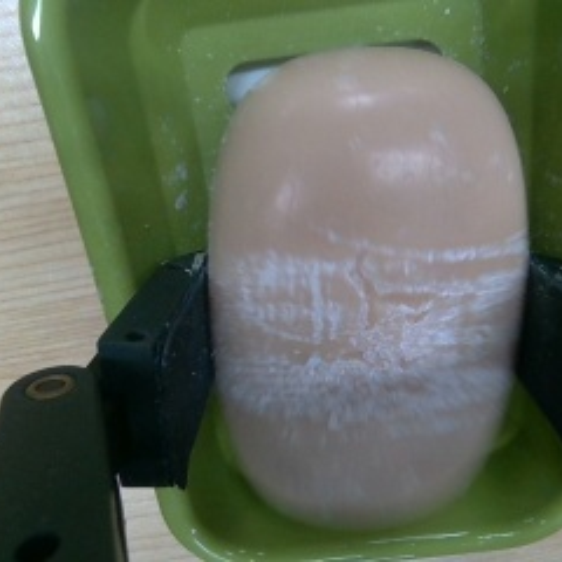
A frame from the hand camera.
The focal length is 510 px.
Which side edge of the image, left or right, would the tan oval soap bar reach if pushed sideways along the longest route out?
Left.
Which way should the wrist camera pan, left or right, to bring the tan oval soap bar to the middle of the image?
Right.
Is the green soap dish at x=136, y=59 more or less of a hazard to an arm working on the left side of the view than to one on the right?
More.
